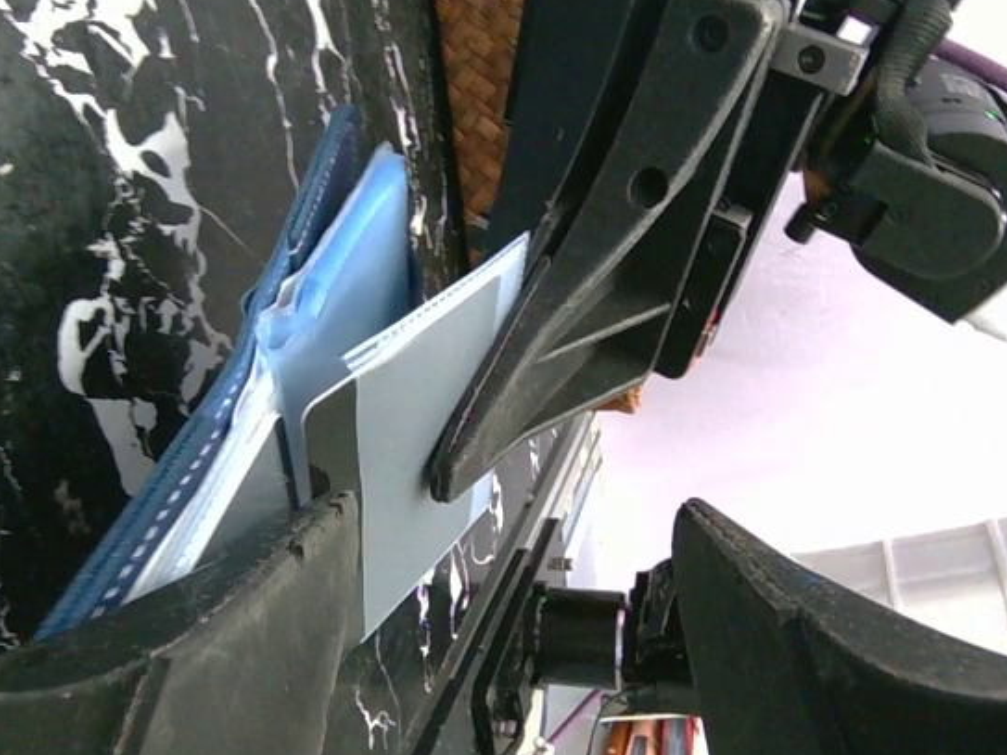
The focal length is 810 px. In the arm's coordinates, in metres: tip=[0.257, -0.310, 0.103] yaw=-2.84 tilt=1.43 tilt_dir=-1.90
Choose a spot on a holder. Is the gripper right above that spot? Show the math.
Holder: pixel (197, 466)
Going straight down, the gripper lands at: (96, 502)
Gap right in the image ≈ -0.040 m (as if seen from straight overhead; perspective puts the point's pixel right of the landing spot)
Gap up in the image ≈ 0.008 m
Image right, in the arm's axes = (cos(yaw), sin(yaw)) = (cos(-2.84), sin(-2.84)) = (-0.955, -0.297)
Image up, in the arm's axes = (-sin(yaw), cos(yaw)) = (0.297, -0.955)
Move = gap right * image right + gap up * image up = -0.040 * (-0.955, -0.297) + 0.008 * (0.297, -0.955) = (0.041, 0.004) m
Goal = tip + move = (0.257, -0.310) + (0.041, 0.004) = (0.298, -0.306) m
Distance to move = sqrt(0.041^2 + 0.004^2) = 0.041 m
Lined up (within 0.02 m)? 0.041 >= 0.02, so no
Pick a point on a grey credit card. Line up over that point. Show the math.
Grey credit card: pixel (403, 410)
Going straight down, the gripper lands at: (96, 502)
Gap right in the image ≈ 0.001 m
Gap up in the image ≈ 0.019 m
Image right, in the arm's axes = (cos(yaw), sin(yaw)) = (cos(-2.84), sin(-2.84)) = (-0.955, -0.297)
Image up, in the arm's axes = (-sin(yaw), cos(yaw)) = (0.297, -0.955)
Move = gap right * image right + gap up * image up = 0.001 * (-0.955, -0.297) + 0.019 * (0.297, -0.955) = (0.005, -0.018) m
Goal = tip + move = (0.257, -0.310) + (0.005, -0.018) = (0.262, -0.328) m
Distance to move = sqrt(0.005^2 + (-0.018)^2) = 0.019 m
Lined up to begin with (within 0.02 m)? 0.019 < 0.02, so yes
